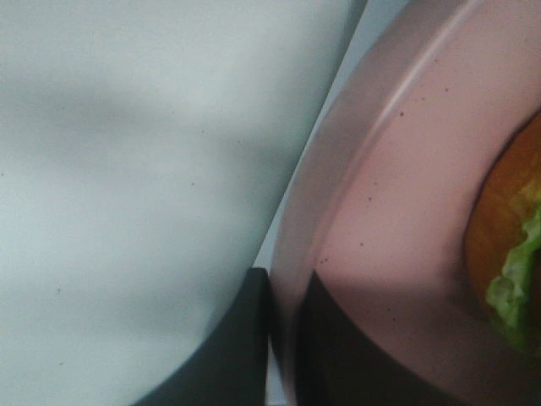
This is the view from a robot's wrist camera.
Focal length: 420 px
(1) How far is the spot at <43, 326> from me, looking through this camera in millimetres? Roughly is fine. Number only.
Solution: 192
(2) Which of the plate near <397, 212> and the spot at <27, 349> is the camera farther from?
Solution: spot at <27, 349>
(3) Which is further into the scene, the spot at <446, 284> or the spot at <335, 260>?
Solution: spot at <446, 284>
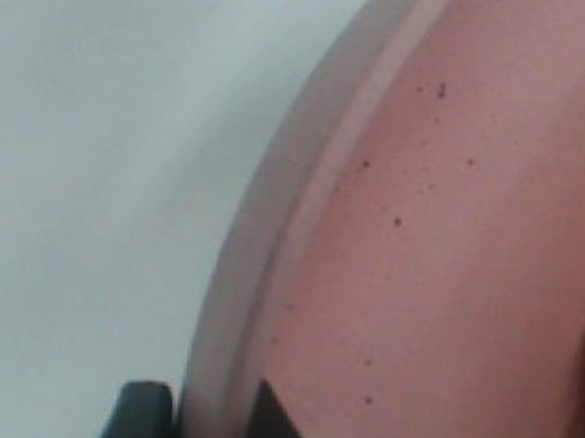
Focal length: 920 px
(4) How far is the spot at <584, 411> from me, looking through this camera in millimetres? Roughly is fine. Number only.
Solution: 155
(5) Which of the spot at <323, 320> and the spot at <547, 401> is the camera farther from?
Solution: spot at <547, 401>
